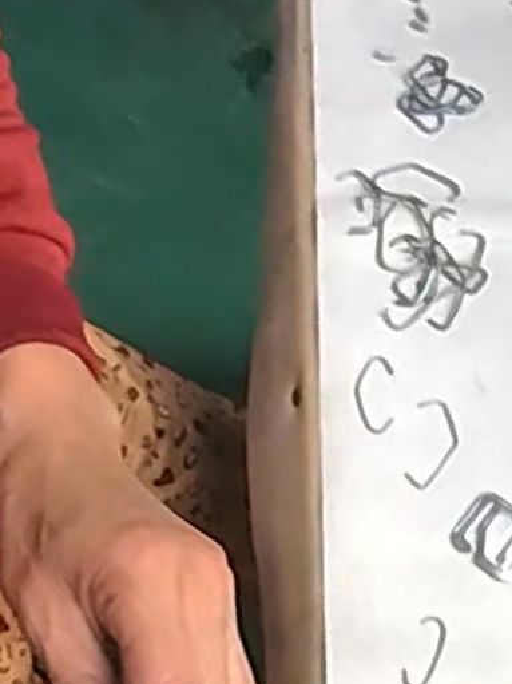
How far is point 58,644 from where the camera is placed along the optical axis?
11.73 inches

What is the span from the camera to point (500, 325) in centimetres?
51.2

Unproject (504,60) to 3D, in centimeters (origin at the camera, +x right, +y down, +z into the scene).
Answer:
(13.0, -14.6, 57.3)

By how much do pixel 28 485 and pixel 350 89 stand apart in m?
0.32

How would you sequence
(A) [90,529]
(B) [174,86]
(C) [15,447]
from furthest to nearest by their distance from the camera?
(B) [174,86], (C) [15,447], (A) [90,529]

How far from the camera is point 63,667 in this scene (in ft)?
0.97

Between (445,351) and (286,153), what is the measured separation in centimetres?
13.5

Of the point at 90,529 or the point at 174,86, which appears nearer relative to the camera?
the point at 90,529

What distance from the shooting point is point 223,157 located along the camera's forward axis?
1495 millimetres

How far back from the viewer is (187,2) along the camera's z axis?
62.03 inches

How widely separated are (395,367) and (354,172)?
0.10 m

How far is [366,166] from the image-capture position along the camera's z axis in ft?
1.77

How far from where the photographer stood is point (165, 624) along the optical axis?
0.28 meters

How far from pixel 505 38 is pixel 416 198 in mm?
115

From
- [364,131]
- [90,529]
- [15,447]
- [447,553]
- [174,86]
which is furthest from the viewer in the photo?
[174,86]

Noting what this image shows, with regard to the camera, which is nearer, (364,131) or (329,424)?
(329,424)

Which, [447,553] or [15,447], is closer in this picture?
[15,447]

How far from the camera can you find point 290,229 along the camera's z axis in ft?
1.74

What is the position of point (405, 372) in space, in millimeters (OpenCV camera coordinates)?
(70, 15, 496)

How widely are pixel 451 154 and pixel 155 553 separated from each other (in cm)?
32.2

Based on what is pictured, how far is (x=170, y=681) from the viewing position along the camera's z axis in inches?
10.82

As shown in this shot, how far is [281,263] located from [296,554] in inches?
5.81

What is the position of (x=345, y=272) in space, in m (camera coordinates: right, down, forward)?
(0.043, -0.033, 0.516)
